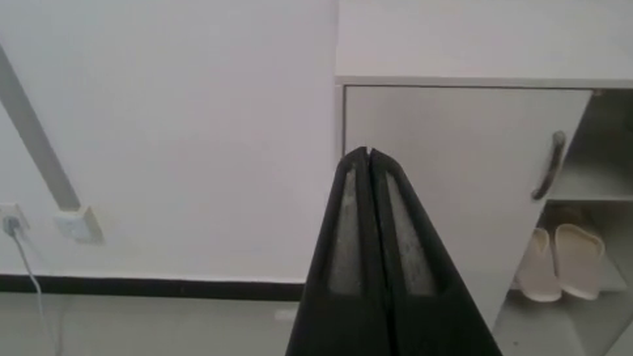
**Question:** Compared with the cabinet near <544, 33>, is the white slippers near <561, 262> farther from the camera?
**Answer:** Yes.

**Question:** How far off is the white slippers near <561, 262> from the surface at <631, 306> (inches)?
**Answer:** About 5.2 inches apart.

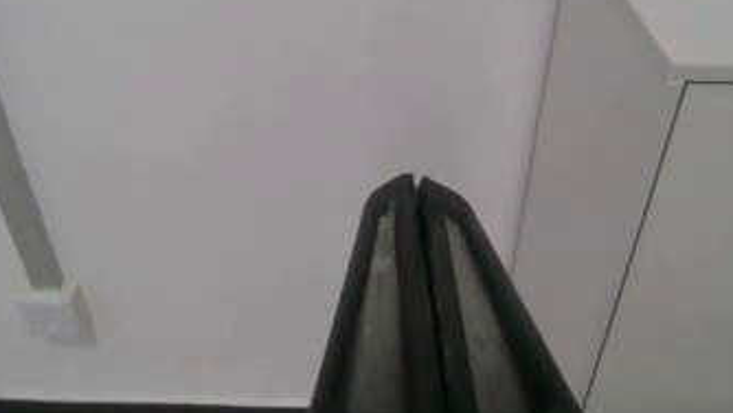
**Question:** Compared with the surface at <249, 284>, is the surface at <257, 47> farther from the camera?
**Answer:** No.

**Question:** How far off is the surface at <257, 47> from the surface at <292, 56> (inches)?
**Answer:** About 1.4 inches apart.

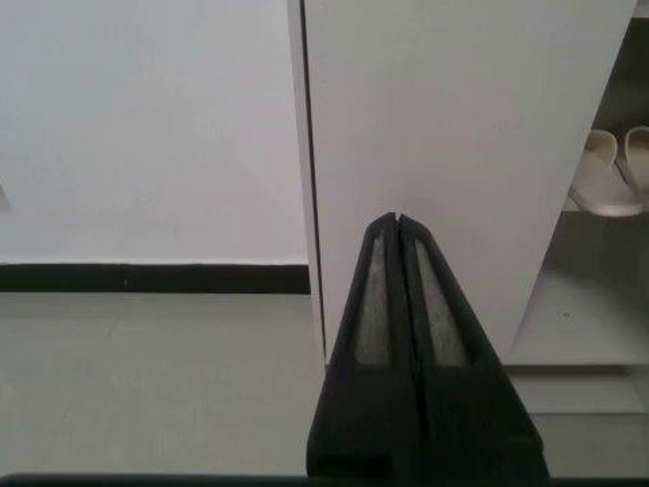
**Question:** Compared with the white slippers near <638, 171>, is the surface at <268, 455> farther from the camera?
**Answer:** Yes.

**Question:** How far off is the surface at <268, 455> from the surface at <587, 31> (inches)?
**Answer:** About 26.9 inches apart.

